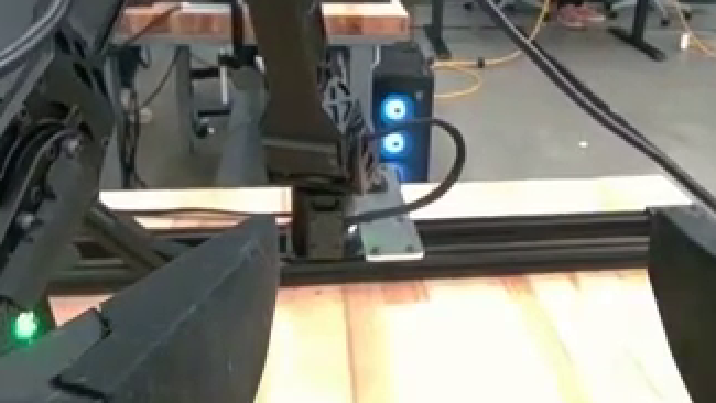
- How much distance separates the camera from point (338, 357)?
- 0.539 metres
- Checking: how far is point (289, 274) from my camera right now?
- 0.614 metres
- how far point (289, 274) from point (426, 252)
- 0.121 metres
